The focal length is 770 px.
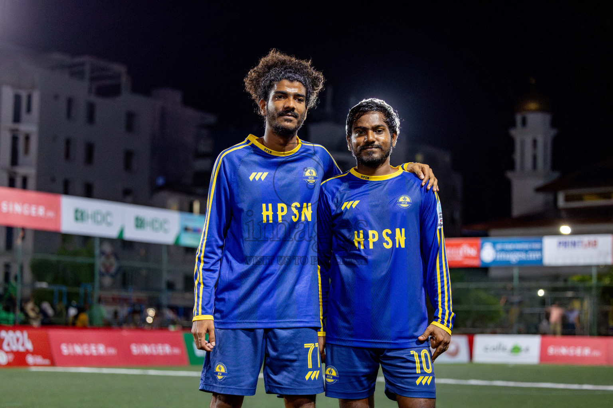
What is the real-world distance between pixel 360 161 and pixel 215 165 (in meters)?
0.83

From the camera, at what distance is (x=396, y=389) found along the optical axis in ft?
13.6

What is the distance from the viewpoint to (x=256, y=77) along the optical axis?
461 cm

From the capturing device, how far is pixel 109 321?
2661 centimetres

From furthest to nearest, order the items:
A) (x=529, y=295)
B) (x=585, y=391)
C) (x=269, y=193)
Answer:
(x=529, y=295), (x=585, y=391), (x=269, y=193)

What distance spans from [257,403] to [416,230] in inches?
218

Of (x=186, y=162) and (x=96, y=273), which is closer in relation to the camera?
(x=96, y=273)

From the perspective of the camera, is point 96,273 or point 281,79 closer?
point 281,79

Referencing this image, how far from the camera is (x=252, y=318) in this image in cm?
413

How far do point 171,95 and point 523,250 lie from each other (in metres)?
38.7

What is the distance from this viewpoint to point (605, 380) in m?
13.9

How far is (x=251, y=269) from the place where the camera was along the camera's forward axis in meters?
4.19

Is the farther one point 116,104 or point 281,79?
point 116,104

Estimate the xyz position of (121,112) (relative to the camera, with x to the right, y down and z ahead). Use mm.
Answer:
(-13227, -6507, 54656)

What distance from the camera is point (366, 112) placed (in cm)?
439

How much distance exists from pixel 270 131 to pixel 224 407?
1.55 meters

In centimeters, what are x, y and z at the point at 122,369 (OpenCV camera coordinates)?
(-355, 320, 1477)

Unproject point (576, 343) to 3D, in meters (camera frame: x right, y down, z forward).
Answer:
(7.42, 3.85, 21.09)

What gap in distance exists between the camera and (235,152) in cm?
436

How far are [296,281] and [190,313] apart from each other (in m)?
25.4

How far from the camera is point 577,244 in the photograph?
995 inches

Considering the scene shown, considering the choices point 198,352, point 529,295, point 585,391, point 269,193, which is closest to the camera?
point 269,193

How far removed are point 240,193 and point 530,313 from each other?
24.9 metres
